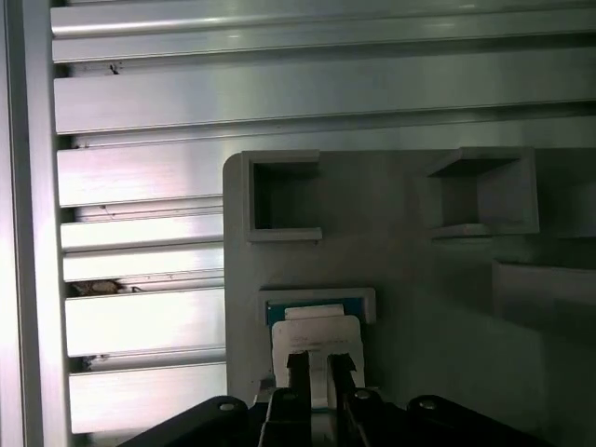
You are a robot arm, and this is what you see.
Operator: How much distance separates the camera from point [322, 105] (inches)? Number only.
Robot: 7.9
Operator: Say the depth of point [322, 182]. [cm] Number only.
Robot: 19.3
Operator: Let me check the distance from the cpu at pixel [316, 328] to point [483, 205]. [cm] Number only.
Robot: 10.7
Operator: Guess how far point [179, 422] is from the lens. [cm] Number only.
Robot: 9.6
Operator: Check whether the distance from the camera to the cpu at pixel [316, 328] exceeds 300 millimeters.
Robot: No
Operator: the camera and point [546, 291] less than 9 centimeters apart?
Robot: No
